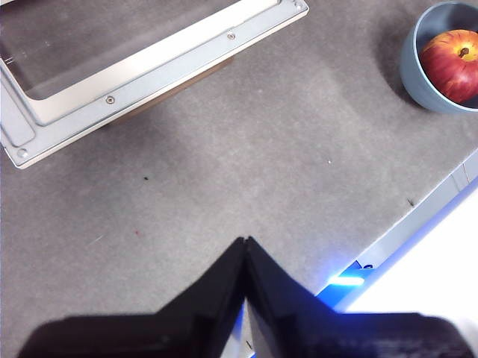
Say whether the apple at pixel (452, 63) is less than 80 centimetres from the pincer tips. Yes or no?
yes
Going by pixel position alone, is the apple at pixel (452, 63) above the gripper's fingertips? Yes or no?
yes
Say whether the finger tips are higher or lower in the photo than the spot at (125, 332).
higher
